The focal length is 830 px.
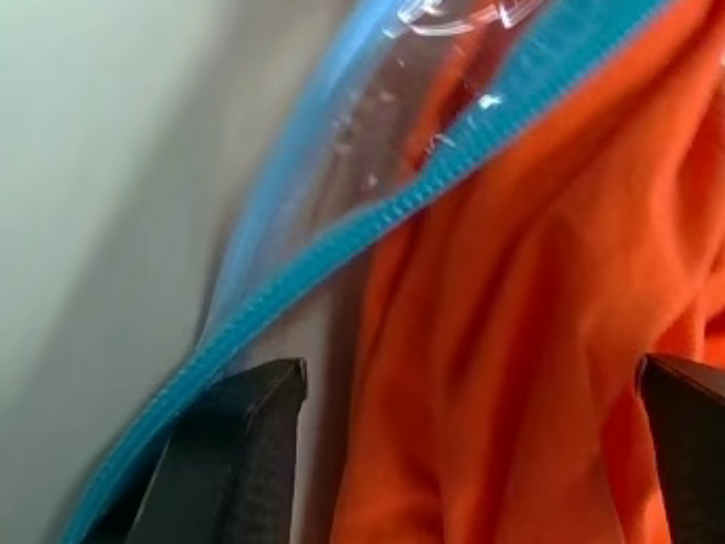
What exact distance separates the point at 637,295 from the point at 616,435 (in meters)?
0.019

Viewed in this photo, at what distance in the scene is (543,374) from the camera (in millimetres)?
105

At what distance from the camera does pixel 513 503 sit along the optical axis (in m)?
0.102

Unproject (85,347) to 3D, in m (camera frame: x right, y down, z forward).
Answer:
(-0.029, 0.008, 0.088)

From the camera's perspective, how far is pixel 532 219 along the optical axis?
0.109 meters

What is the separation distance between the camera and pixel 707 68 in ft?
0.418

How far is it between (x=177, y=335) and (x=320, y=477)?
2.9 centimetres

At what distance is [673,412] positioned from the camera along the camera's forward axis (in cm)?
9.3

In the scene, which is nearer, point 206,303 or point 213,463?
point 213,463

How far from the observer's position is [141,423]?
0.295 ft

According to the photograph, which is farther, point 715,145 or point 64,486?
point 715,145

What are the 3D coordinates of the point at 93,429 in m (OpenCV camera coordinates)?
(-0.029, 0.017, 0.089)

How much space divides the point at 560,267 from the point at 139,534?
63 mm

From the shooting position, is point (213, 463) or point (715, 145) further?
point (715, 145)

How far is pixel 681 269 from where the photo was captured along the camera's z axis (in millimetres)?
113

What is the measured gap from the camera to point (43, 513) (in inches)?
3.29

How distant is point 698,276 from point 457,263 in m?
0.038

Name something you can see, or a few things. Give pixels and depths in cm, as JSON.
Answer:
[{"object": "orange cloth", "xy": [562, 356], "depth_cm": 10.4}]
